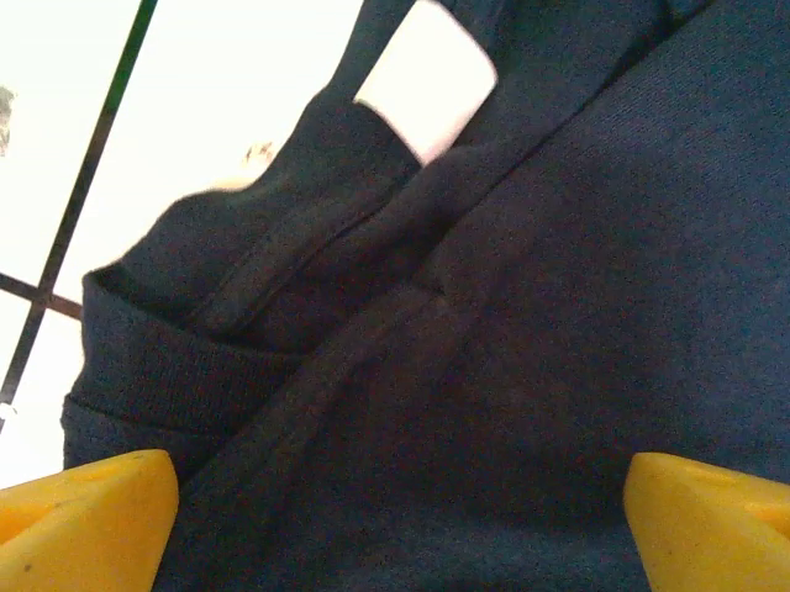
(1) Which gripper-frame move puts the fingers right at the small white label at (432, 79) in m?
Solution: 0.007 meters to the right, 0.068 meters up, 0.051 meters forward
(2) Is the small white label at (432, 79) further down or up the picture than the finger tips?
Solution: up
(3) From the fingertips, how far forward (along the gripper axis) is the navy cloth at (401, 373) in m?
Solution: roughly 0.021 meters
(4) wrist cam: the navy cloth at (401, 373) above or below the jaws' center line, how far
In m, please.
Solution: 0.009 meters up
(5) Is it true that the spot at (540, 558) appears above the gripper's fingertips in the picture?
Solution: no
